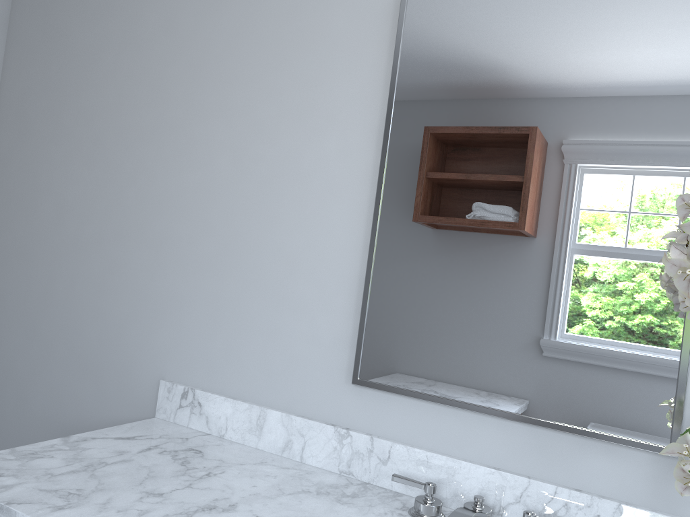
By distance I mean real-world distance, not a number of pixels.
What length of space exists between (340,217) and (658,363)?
783 millimetres

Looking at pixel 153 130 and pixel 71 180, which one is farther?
pixel 71 180

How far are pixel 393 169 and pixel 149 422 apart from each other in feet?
3.20

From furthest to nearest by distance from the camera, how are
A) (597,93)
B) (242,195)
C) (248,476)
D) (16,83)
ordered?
(16,83)
(242,195)
(248,476)
(597,93)

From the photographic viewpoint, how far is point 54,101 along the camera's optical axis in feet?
6.82

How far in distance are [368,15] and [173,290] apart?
3.10 ft

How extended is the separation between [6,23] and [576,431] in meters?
2.36

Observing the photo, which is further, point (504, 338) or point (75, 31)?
point (75, 31)

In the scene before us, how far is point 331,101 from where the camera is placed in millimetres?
1565

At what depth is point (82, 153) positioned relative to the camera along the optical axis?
1.99 m

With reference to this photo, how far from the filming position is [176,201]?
178 cm

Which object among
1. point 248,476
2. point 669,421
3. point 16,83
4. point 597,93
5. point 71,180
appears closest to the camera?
point 669,421

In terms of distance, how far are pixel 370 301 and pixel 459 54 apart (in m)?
0.62

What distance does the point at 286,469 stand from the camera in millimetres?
1435

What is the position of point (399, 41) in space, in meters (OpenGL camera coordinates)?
(0.13, 0.53, -1.46)

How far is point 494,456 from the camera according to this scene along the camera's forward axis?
1.30m

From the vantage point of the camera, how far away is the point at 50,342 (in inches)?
78.4

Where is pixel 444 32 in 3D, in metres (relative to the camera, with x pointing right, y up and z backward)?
(0.23, 0.53, -1.41)

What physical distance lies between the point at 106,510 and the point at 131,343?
788mm

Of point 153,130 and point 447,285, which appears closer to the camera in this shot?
point 447,285

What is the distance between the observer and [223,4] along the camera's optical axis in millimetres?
1762

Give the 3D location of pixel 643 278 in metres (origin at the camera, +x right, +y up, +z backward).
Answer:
(0.59, -0.04, -1.18)

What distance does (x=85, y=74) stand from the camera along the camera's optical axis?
2018mm
